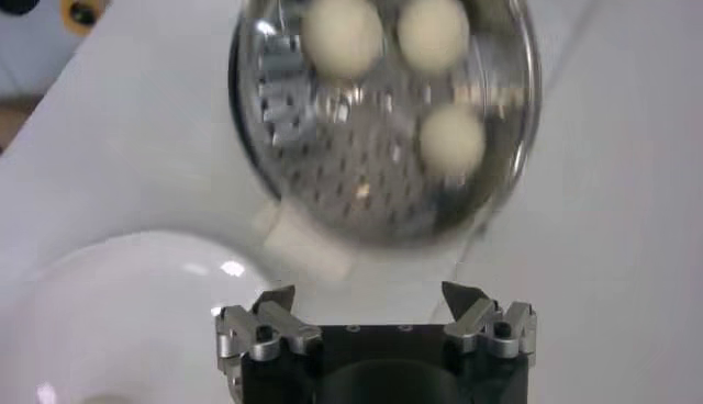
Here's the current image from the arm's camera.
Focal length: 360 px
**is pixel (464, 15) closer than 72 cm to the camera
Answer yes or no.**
yes

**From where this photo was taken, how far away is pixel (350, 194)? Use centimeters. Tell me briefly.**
Its depth is about 37.0 cm.

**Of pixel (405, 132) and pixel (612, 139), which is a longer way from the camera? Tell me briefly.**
Pixel (612, 139) is the more distant one.

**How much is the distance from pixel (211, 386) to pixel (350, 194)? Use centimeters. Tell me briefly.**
Somewhere around 32.5 cm.

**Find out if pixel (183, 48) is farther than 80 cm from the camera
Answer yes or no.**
no

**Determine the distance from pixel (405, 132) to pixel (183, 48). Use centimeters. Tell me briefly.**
That's roughly 28.4 cm.

